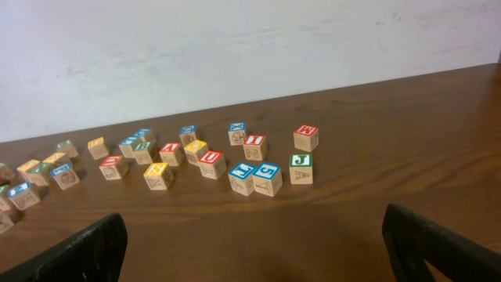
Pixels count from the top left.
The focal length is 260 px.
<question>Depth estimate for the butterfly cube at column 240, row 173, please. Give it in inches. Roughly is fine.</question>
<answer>approximately 14 in</answer>
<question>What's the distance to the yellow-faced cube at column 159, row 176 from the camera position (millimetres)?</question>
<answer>approximately 374 mm</answer>
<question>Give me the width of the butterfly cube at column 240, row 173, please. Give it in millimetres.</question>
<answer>approximately 34 mm</answer>
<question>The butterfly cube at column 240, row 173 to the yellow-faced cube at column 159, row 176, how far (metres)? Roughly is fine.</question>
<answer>approximately 0.12 m</answer>
